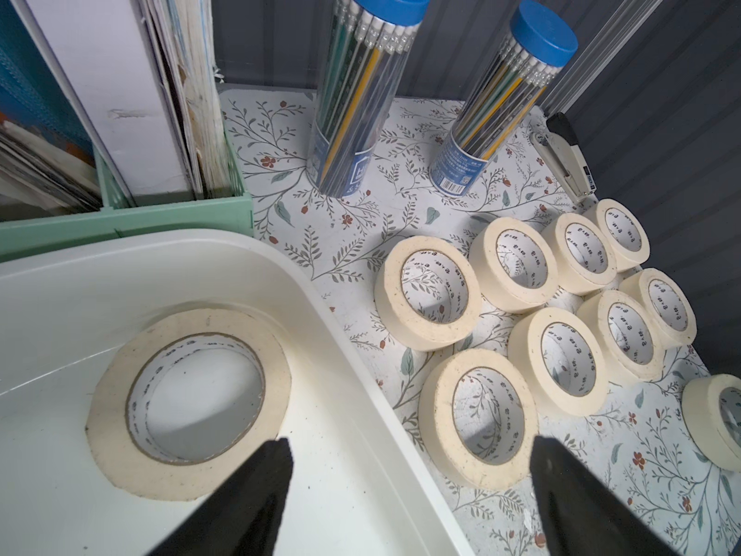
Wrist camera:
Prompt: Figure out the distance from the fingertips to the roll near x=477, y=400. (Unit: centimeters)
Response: Around 25.7 cm

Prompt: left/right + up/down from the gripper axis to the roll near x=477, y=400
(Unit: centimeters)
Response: 7.5 cm to the right; 17.0 cm down

